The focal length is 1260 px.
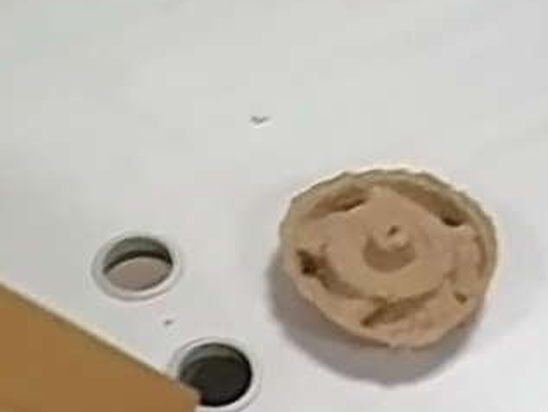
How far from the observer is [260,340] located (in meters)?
0.924

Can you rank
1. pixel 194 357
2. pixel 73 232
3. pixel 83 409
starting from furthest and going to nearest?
pixel 73 232
pixel 194 357
pixel 83 409

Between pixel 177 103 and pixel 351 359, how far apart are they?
334 mm

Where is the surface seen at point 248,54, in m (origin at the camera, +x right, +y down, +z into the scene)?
(-0.024, -0.139, 1.166)

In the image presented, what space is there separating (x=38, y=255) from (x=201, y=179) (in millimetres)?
148

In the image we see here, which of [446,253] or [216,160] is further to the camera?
[216,160]

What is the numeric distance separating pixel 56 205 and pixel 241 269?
170 mm

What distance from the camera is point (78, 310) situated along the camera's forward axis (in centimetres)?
95.3

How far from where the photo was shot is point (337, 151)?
41.86 inches

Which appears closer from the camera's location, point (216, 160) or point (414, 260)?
point (414, 260)

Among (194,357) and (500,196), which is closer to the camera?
(194,357)

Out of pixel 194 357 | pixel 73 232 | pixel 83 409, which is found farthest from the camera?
pixel 73 232

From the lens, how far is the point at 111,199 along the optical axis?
40.80 inches

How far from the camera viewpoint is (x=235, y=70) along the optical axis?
1.153 metres

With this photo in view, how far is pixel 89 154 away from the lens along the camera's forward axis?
1.079 metres

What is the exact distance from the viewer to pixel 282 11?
1200 mm

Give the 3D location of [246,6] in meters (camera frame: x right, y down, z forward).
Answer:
(-0.026, -0.191, 1.207)

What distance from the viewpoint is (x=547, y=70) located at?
1.124 metres

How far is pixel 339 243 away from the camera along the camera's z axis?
3.086ft

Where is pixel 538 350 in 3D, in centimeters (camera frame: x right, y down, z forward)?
(21.0, 11.5, 99.4)

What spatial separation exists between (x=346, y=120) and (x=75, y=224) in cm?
25.1

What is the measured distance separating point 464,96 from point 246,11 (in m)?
0.232

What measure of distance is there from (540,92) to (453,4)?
0.140 meters
